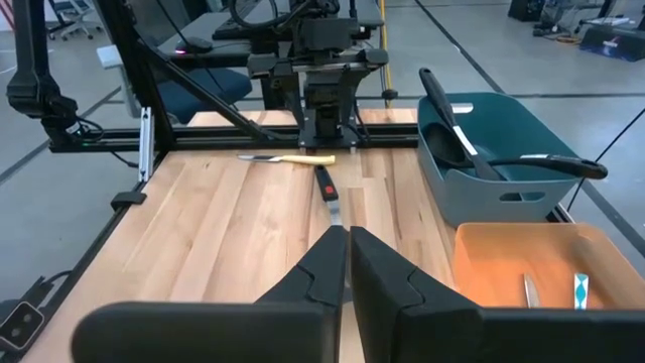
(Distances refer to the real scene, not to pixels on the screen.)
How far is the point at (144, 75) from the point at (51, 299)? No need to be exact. It's about 41 cm.
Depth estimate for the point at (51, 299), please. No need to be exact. Maybe 44 cm.
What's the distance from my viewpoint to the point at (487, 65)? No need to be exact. About 331 cm.
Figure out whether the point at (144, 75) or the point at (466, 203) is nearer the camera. Pretty sure it's the point at (466, 203).
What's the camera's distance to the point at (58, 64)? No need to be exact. That's 382 cm.
